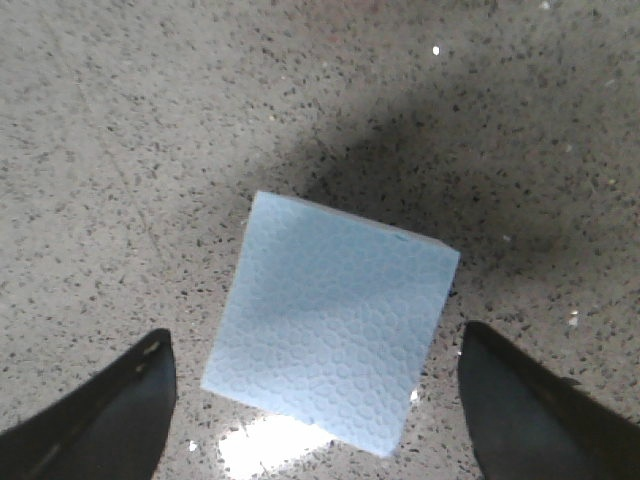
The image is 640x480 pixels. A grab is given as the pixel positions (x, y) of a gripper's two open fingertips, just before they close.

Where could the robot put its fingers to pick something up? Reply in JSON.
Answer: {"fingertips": [[227, 268], [455, 345]]}

